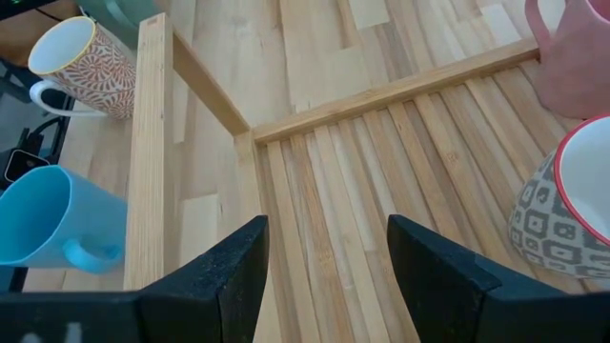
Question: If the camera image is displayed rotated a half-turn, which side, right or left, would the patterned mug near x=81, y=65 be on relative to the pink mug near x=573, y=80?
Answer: right

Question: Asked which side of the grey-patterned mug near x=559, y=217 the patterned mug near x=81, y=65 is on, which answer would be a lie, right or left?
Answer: right

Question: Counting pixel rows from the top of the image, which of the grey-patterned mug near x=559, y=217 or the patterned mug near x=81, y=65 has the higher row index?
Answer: the grey-patterned mug

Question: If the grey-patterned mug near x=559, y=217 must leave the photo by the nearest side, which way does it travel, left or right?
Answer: right

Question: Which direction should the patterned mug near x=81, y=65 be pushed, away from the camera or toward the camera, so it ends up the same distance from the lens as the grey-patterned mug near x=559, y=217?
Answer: toward the camera

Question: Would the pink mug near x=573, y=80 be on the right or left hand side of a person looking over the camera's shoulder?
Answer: right

